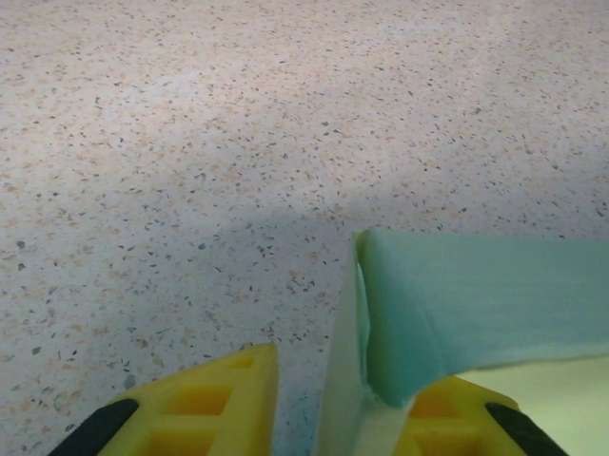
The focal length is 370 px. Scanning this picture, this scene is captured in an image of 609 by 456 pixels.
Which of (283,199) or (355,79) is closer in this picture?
(283,199)

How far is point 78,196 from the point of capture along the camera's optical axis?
18.3 centimetres

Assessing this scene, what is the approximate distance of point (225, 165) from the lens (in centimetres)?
20.3

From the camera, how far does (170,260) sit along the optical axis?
0.167m

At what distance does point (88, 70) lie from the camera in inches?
9.40

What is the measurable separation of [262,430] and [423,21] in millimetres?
347

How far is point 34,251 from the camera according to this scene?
0.164m

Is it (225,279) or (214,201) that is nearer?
(225,279)

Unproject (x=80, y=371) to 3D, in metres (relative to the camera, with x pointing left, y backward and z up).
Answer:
(0.084, -0.138, -0.054)

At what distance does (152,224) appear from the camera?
0.582ft

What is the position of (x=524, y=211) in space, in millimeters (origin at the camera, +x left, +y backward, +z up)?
(-122, -203, 9)

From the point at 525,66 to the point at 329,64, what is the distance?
158mm

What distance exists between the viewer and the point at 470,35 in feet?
1.017

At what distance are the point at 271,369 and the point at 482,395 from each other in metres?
0.042

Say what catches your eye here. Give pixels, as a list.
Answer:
- paper box [457,304]

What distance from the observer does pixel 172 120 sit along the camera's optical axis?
219 millimetres

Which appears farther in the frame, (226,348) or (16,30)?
(16,30)

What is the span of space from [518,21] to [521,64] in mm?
75
